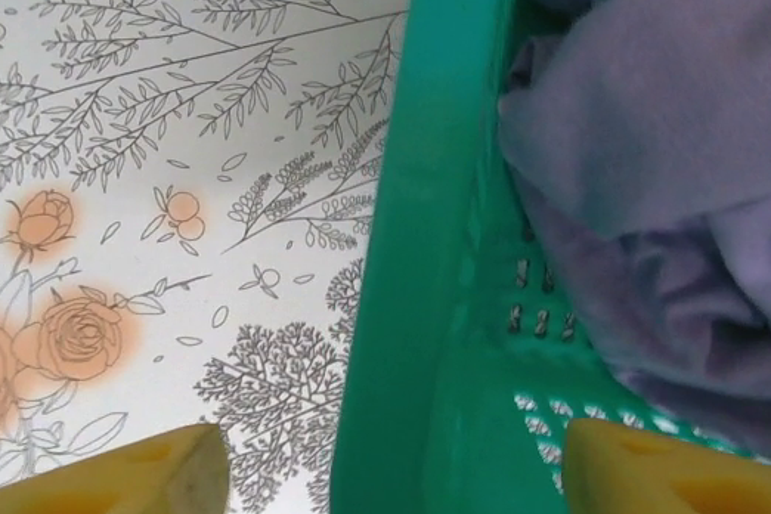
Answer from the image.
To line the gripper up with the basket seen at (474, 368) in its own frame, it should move 3 centimetres right and 5 centimetres down.
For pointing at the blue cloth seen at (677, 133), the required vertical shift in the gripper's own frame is up.
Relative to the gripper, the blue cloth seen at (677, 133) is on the right.
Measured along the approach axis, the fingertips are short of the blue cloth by 5 centimetres.
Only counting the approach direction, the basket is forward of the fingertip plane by 8 centimetres.
